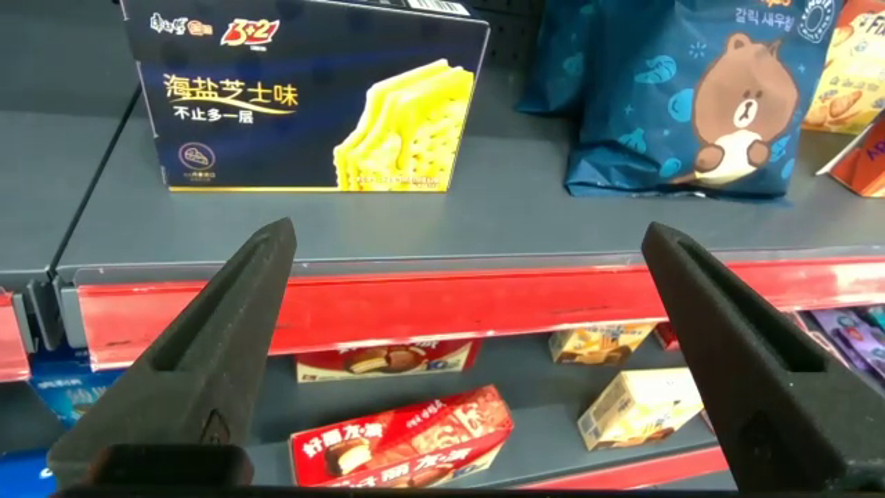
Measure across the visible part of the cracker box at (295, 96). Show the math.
Real span ~ 16.7 cm
Opposite edges: (144, 96), (472, 96)
Apparent span = 472 - 144 = 328 px
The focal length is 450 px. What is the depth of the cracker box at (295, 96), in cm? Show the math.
Depth = focal length * real span / apparent span = 450 * 16.7 / 328 = 22.9 cm
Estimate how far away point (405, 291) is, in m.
0.25
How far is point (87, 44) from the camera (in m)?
0.35
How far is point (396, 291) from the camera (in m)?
0.24
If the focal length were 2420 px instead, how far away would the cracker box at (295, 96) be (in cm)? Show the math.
Depth = focal length * real span / apparent span = 2420 * 16.7 / 328 = 123.2 cm
